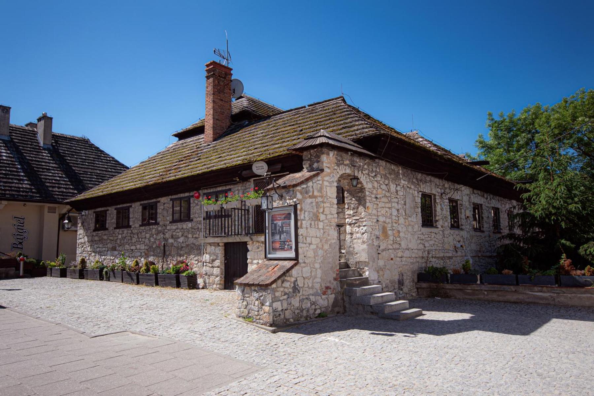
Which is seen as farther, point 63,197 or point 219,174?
point 63,197

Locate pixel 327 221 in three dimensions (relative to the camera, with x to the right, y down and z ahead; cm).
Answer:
(71, 56, 930)

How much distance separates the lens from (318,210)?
29.8ft

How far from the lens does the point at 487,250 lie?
16.3m

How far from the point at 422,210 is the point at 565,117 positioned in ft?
55.9

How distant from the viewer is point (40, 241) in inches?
858

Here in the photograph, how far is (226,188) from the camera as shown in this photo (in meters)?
13.6

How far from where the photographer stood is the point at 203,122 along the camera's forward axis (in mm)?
19234

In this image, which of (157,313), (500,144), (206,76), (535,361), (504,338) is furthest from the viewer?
(500,144)

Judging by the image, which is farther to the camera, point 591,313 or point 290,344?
point 591,313

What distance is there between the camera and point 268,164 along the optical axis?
12.2m

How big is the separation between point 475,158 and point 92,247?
26782 mm

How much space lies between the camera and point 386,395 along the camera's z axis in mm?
4508

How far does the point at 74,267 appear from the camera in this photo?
19.1 meters

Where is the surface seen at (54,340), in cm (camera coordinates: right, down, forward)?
(-417, 246, 679)

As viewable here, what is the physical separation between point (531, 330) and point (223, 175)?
972 centimetres

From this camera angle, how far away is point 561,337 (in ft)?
23.7

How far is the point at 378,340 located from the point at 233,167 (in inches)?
298

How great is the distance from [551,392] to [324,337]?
3.60m

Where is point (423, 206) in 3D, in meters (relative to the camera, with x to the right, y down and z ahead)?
(4.31, 0.29, 13.38)

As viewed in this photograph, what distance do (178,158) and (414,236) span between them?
10.5 metres

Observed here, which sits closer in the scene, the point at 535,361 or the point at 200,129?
the point at 535,361

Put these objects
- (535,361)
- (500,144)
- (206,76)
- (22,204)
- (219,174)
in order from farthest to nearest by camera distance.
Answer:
(500,144)
(22,204)
(206,76)
(219,174)
(535,361)
